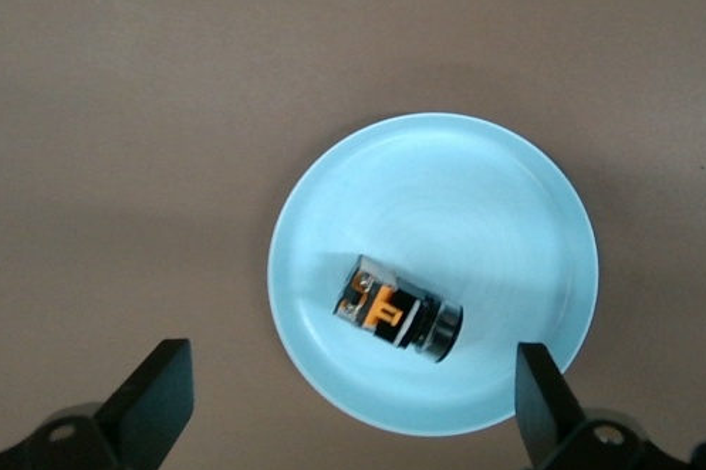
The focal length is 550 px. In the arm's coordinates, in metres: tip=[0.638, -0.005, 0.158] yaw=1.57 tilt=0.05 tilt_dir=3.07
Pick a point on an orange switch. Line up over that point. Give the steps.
Orange switch: at (394, 313)
Spot straight below the gripper: (369, 268)
Gap right in the picture ≈ 0.013 m
Gap up in the picture ≈ -0.023 m
Picture right, in the arm's axes = (cos(yaw), sin(yaw)) = (cos(1.57), sin(1.57)) = (0.001, 1.000)
Picture up, in the arm's axes = (-sin(yaw), cos(yaw)) = (-1.000, 0.001)
Move = gap right × picture right + gap up × picture up = 0.013 × (0.001, 1.000) + (-0.023) × (-1.000, 0.001) = (0.023, 0.013) m
New position = tip + move = (0.638, -0.005) + (0.023, 0.013) = (0.661, 0.008) m
Length of the move = √(0.023² + 0.013²) = 0.026 m
Already lined up (within 0.02 m)? 0.026 ≥ 0.02, so no
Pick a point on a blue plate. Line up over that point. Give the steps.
Blue plate: at (497, 202)
Spot straight below the gripper: (369, 268)
Gap right in the picture ≈ 0.075 m
Gap up in the picture ≈ 0.033 m
Picture right, in the arm's axes = (cos(yaw), sin(yaw)) = (cos(1.57), sin(1.57)) = (0.001, 1.000)
Picture up, in the arm's axes = (-sin(yaw), cos(yaw)) = (-1.000, 0.001)
Move = gap right × picture right + gap up × picture up = 0.075 × (0.001, 1.000) + 0.033 × (-1.000, 0.001) = (-0.033, 0.075) m
New position = tip + move = (0.638, -0.005) + (-0.033, 0.075) = (0.605, 0.070) m
Length of the move = √((-0.033)² + 0.075²) = 0.082 m
Already lined up (within 0.02 m)? 0.082 ≥ 0.02, so no
